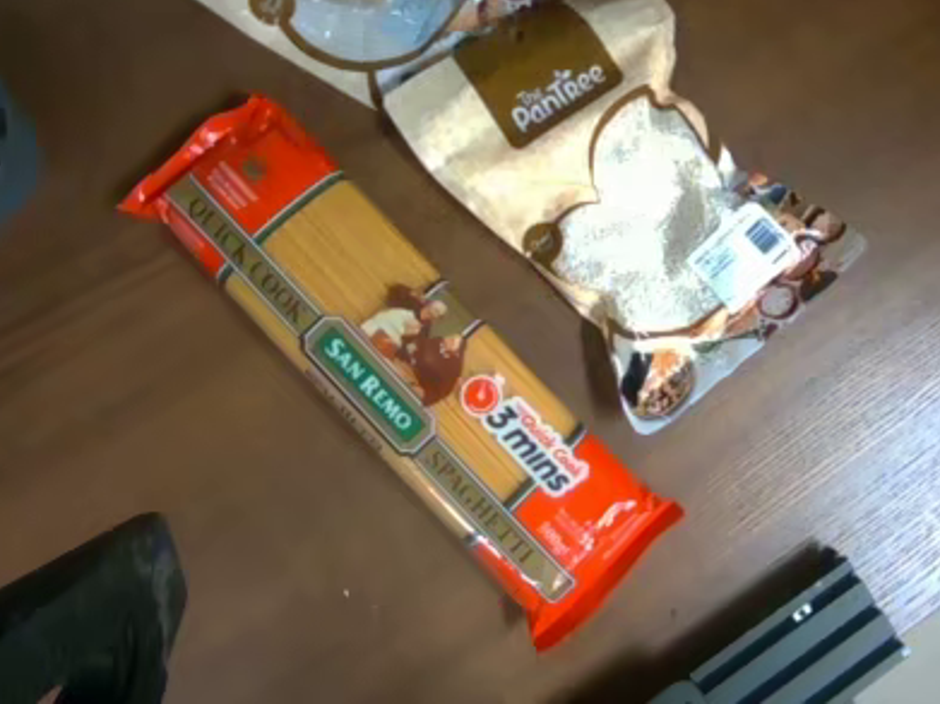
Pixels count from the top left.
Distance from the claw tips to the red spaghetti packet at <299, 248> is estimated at 32.3 centimeters.
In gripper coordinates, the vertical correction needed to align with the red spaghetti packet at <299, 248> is 7.9 centimeters down.
